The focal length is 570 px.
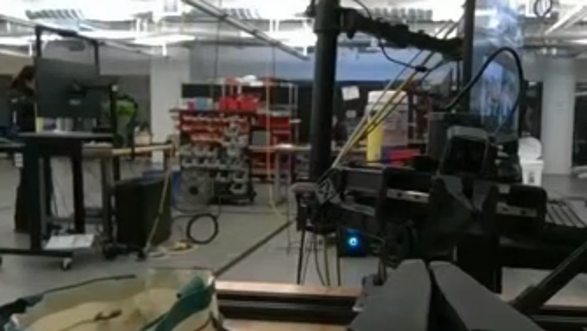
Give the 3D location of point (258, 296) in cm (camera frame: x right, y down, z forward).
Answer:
(-4.7, 18.7, 81.5)

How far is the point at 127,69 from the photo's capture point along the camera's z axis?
17.231 ft

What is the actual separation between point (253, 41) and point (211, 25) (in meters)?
0.376

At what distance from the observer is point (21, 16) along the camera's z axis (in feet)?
17.155

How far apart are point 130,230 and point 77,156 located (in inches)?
23.00

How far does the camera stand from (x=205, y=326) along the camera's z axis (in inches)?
17.54

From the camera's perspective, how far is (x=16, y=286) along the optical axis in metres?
3.321

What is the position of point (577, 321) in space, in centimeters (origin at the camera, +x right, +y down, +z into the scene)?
(38.9, 21.4, 72.4)

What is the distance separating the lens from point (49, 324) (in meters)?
0.425

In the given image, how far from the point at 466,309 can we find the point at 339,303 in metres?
0.731

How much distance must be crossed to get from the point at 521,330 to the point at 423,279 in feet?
0.075

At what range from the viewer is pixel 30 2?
17.254 feet

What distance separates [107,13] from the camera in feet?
17.002

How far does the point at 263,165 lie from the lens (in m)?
4.996

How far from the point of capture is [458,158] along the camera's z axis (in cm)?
63.2

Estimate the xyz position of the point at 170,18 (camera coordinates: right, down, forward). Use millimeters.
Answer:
(-1024, -1259, 5115)
